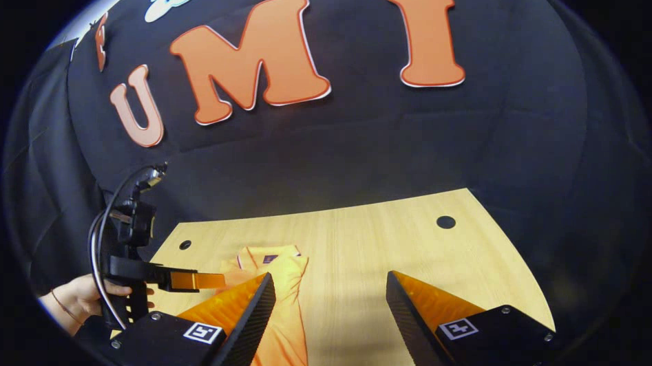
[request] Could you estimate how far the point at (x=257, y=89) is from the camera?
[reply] approx. 441 mm
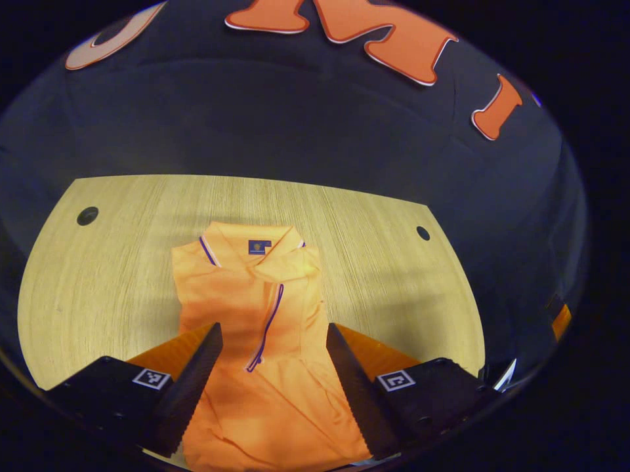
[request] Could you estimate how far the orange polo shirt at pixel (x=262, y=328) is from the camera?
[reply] approx. 265 mm
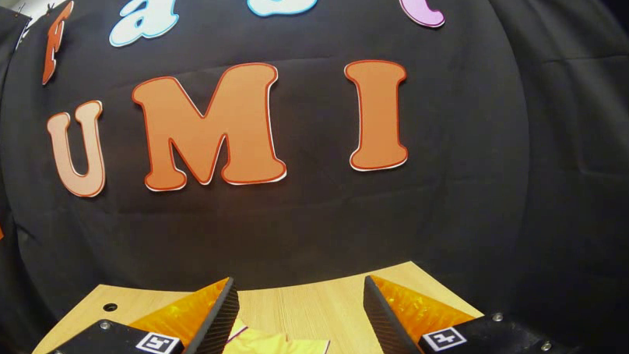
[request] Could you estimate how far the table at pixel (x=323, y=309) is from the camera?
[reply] approx. 558 mm
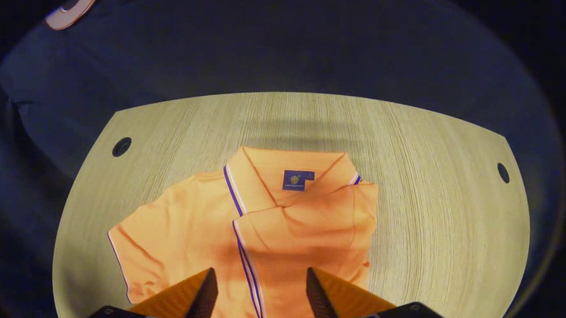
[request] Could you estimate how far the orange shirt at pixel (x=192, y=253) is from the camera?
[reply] approx. 206 mm
